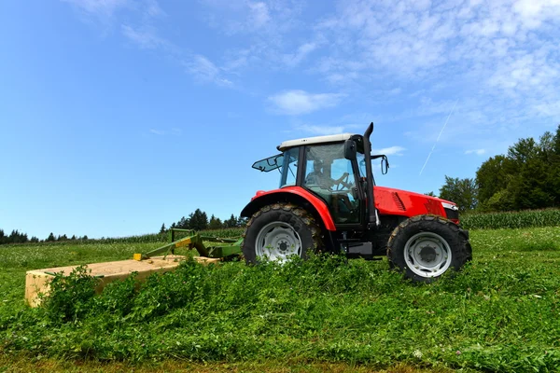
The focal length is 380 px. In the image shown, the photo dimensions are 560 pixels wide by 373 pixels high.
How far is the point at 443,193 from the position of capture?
242 feet

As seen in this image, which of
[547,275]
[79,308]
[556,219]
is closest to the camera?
[79,308]

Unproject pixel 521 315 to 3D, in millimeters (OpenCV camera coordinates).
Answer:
(2510, 1345, 3984)

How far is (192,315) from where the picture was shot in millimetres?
4387

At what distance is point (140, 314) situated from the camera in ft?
14.8

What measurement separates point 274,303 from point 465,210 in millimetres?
74968

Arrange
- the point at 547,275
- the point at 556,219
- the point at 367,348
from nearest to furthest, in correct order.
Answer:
the point at 367,348 → the point at 547,275 → the point at 556,219

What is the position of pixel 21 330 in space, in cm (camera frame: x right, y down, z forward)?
(-291, 162, 430)

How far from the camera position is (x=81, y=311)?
4680 mm

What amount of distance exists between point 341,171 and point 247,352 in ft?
11.8

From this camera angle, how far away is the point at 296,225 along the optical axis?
5.94 meters

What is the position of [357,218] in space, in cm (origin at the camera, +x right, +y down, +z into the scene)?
(124, 52, 617)

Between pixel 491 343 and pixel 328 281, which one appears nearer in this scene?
pixel 491 343

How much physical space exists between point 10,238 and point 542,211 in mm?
64103

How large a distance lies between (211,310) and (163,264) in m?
2.24

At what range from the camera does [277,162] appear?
7.43 m

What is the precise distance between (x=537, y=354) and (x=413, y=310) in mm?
1279

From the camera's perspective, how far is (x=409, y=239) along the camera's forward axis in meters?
5.56

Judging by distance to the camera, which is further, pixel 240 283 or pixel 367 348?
pixel 240 283

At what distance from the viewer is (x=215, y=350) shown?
3574 mm

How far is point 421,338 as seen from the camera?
3664 mm

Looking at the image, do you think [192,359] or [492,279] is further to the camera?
[492,279]

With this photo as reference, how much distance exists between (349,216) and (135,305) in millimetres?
3400
